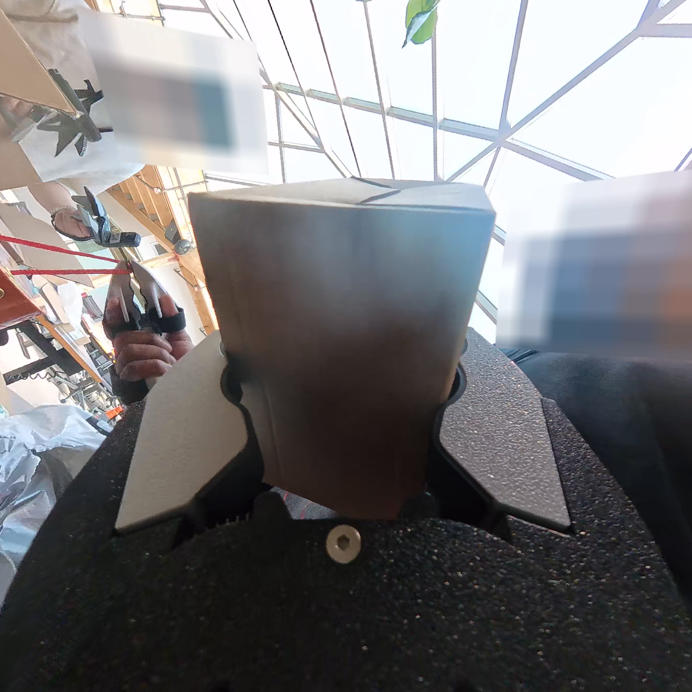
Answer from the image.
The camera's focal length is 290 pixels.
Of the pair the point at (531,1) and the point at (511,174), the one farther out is the point at (511,174).
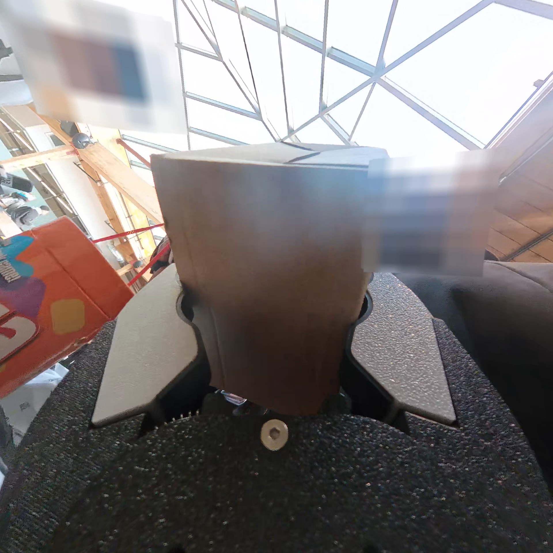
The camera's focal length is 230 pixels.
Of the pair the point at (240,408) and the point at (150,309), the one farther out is the point at (240,408).
